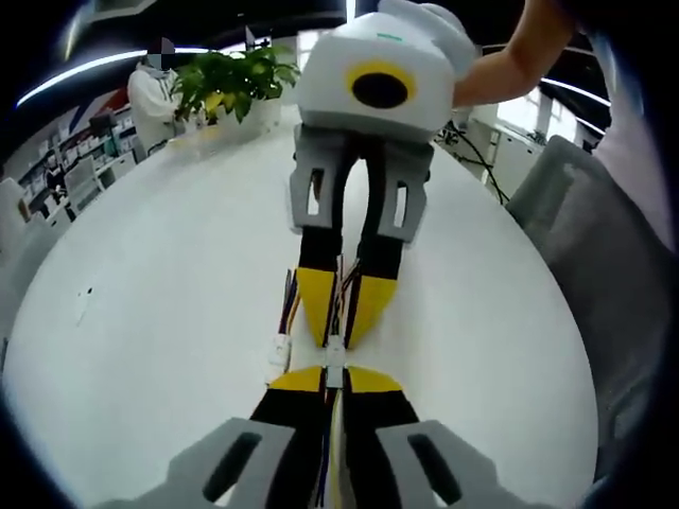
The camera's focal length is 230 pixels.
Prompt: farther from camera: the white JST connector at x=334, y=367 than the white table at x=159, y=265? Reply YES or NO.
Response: NO

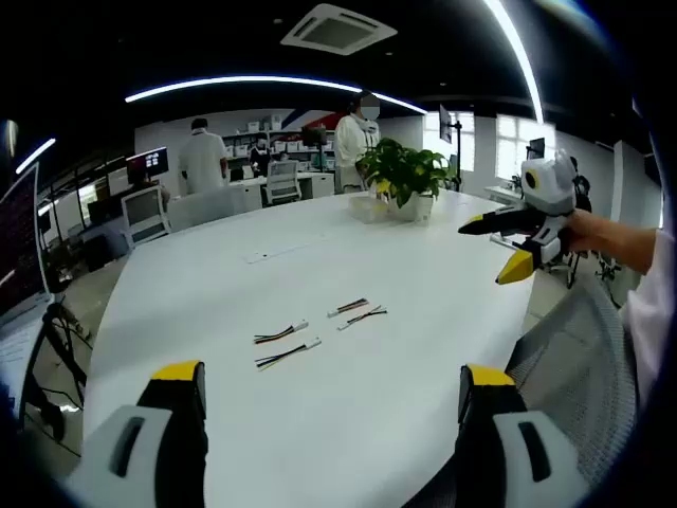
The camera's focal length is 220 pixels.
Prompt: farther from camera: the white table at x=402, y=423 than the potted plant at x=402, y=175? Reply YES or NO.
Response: NO

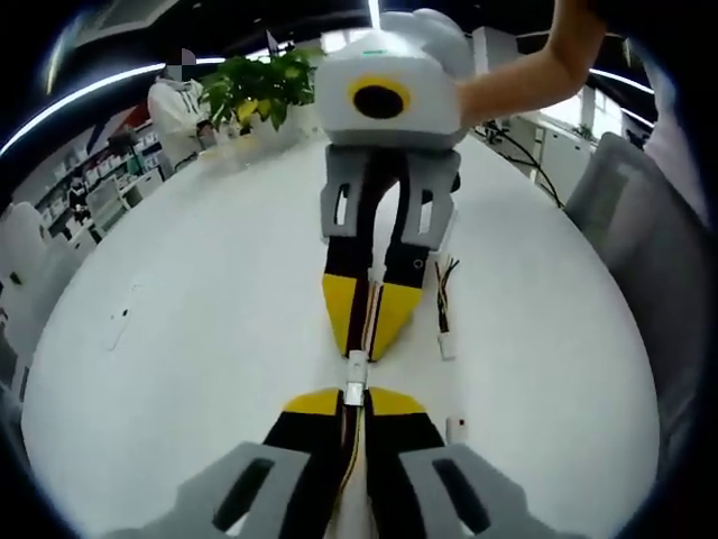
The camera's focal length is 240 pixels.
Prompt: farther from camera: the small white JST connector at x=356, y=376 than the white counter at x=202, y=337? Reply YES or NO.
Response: NO

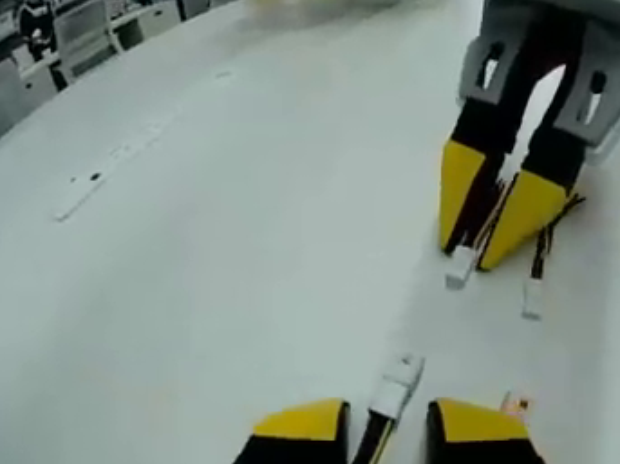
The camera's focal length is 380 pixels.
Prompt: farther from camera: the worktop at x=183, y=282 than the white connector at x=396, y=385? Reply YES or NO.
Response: YES

